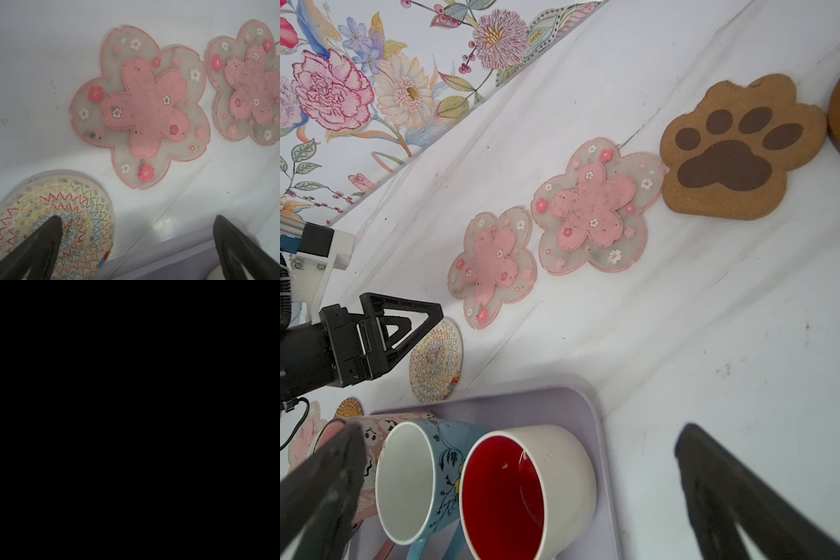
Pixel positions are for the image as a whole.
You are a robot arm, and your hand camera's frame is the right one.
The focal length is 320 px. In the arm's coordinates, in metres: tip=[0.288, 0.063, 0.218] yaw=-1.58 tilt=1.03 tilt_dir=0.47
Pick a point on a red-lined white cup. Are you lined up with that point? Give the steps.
Red-lined white cup: pixel (525, 488)
Going straight down, the gripper lands at: (674, 417)
Offset right in the picture ≈ -0.135 m
Offset up in the picture ≈ -0.056 m
Picture right, in the arm's axes = (cos(yaw), sin(yaw)) = (cos(-1.58), sin(-1.58)) = (-0.009, -1.000)
Picture up, in the arm's axes = (-sin(yaw), cos(yaw)) = (1.000, -0.009)
Move = offset right · picture right + offset up · picture up = -0.135 · (-0.009, -1.000) + (-0.056) · (1.000, -0.009) = (-0.055, 0.136) m
New position = tip + move = (0.288, 0.063) + (-0.055, 0.136) = (0.233, 0.199) m
Length of the move = √((-0.055)² + 0.136²) = 0.147 m
Lined up (within 0.02 m)? 0.147 ≥ 0.02, so no
